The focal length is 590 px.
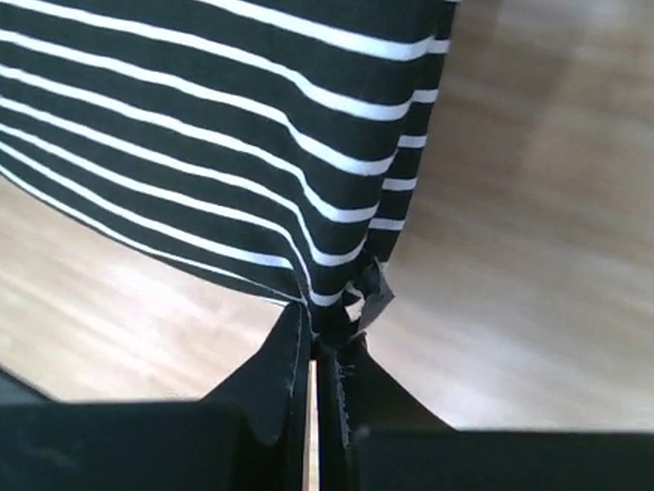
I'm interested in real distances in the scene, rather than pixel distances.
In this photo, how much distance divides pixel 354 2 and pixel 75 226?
15.6 centimetres

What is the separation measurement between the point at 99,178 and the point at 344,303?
87 mm

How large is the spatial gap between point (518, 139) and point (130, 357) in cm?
17.9

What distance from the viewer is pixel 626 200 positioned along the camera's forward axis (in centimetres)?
12.0

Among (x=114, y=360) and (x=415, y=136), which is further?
(x=114, y=360)

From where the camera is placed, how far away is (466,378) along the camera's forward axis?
0.160 metres

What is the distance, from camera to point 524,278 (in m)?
0.138

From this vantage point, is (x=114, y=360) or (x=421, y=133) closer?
(x=421, y=133)

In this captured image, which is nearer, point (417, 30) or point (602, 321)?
point (417, 30)

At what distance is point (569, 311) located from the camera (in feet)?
0.447

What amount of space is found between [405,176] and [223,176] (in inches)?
1.77

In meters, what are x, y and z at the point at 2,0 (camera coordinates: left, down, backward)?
(0.087, -0.066, -0.156)

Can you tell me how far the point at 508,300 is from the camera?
14.3 cm

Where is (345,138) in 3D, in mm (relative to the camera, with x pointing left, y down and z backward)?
(-3, -19, -105)

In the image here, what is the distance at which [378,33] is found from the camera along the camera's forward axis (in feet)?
0.321

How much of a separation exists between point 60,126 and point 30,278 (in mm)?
107

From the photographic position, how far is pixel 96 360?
25.2 cm

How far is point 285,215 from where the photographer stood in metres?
0.137

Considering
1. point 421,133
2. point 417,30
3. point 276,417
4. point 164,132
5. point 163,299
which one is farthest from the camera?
point 163,299

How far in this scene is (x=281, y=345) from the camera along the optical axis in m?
0.109

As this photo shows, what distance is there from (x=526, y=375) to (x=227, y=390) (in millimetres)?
92

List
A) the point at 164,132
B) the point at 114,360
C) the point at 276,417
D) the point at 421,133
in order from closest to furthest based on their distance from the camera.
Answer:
the point at 276,417, the point at 421,133, the point at 164,132, the point at 114,360

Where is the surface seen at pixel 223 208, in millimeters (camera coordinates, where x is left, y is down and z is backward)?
(26, -9, -149)
